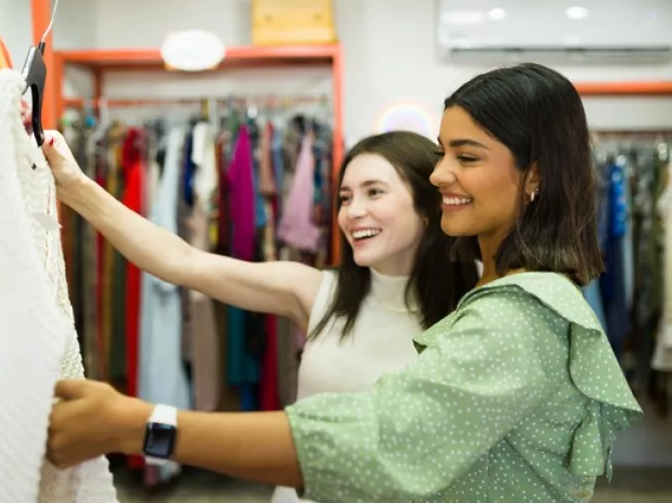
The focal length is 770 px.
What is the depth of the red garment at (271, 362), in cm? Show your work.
Endpoints: (270, 314), (269, 410)
Physical span ≈ 39.1 cm
Span in pixels = sqrt((270 - 269)^2 + (410 - 314)^2) = 96 px
Distance from the camera = focal length * physical span / span in pixels = 770 * 39.1 / 96 = 313.6 cm
